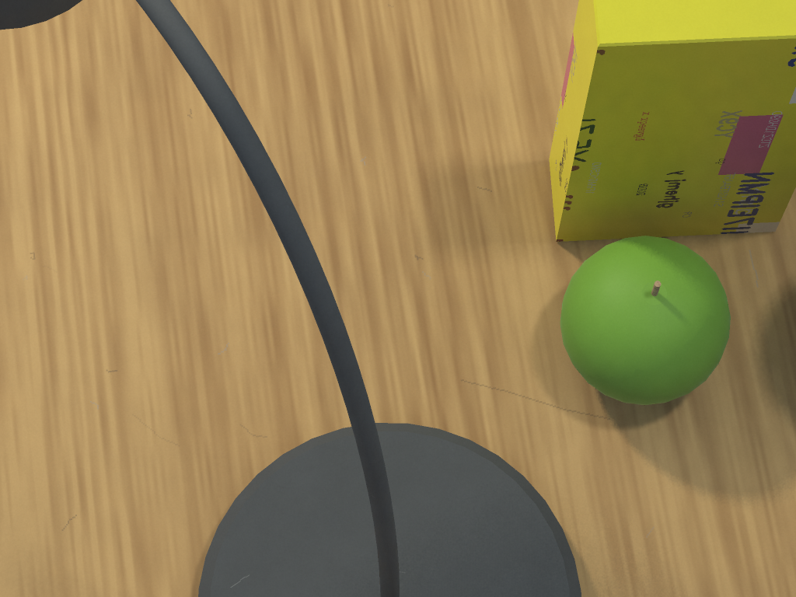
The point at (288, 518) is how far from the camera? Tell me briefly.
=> Roughly 84.9 centimetres.
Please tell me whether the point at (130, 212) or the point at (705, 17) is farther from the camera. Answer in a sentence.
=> The point at (130, 212) is farther.
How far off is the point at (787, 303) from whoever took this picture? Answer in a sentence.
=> The camera is 90.2 centimetres from the point at (787, 303).
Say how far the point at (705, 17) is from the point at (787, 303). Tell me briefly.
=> About 19.2 centimetres, straight-line.
